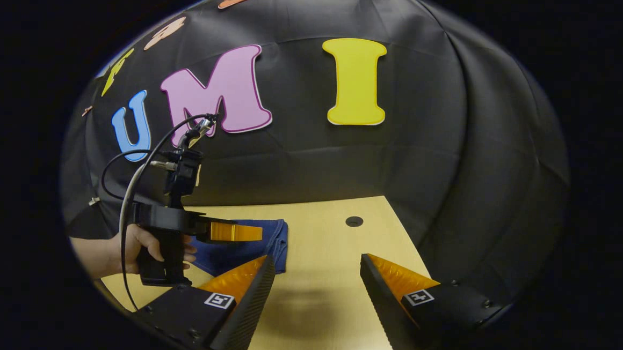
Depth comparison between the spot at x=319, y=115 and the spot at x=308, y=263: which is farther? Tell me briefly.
It's the spot at x=319, y=115.
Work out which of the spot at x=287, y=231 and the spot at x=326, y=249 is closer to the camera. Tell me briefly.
Should be the spot at x=326, y=249.
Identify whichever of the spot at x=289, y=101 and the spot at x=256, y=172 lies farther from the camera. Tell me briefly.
Farther: the spot at x=256, y=172
